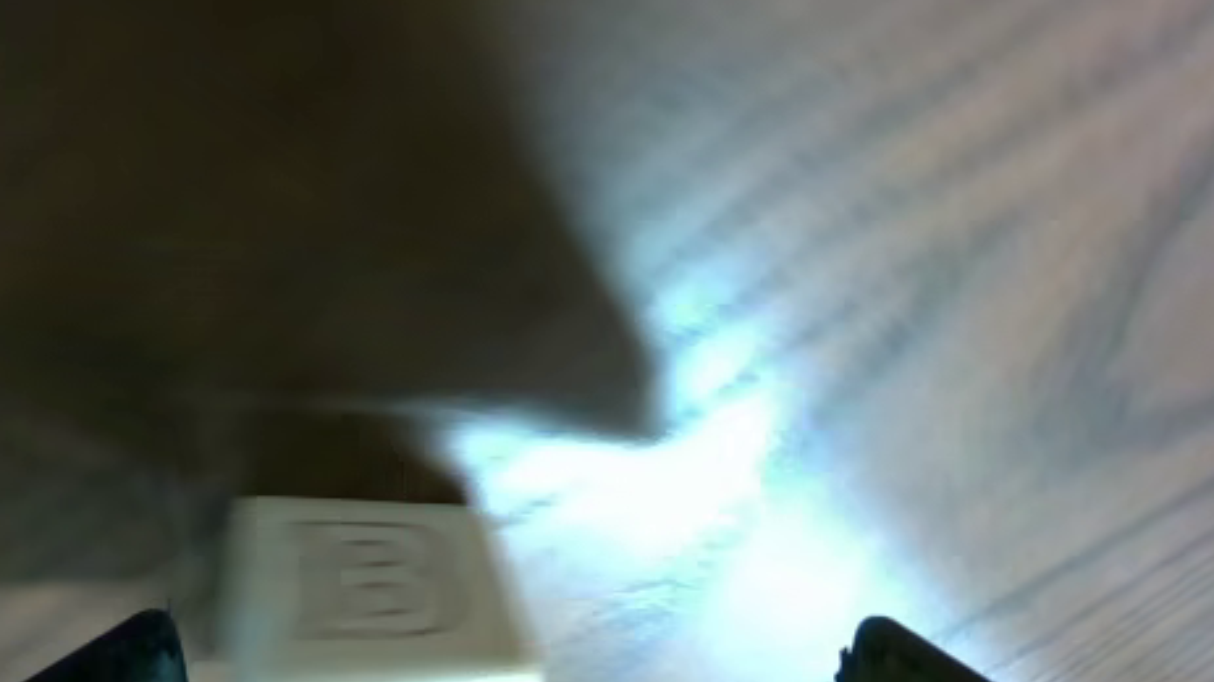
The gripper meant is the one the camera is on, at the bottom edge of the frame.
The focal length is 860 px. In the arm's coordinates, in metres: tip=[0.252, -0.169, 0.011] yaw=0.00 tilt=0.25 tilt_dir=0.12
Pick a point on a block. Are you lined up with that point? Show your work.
Block: pixel (384, 659)
Spot straight below the gripper: (505, 660)
Gap right in the picture ≈ -0.014 m
Gap up in the picture ≈ 0.008 m
Picture right, in the arm's axes = (cos(yaw), sin(yaw)) = (cos(0.00), sin(0.00)) = (1.000, 0.000)
Picture up, in the arm's axes = (-sin(yaw), cos(yaw)) = (0.000, 1.000)
Move = gap right × picture right + gap up × picture up = -0.014 × (1.000, 0.000) + 0.008 × (0.000, 1.000) = (-0.014, 0.008) m
Goal = tip + move = (0.252, -0.169) + (-0.014, 0.008) = (0.238, -0.161) m
Distance to move = √((-0.014)² + 0.008²) = 0.016 m
Lined up (within 0.02 m)? 0.016 < 0.02, so yes
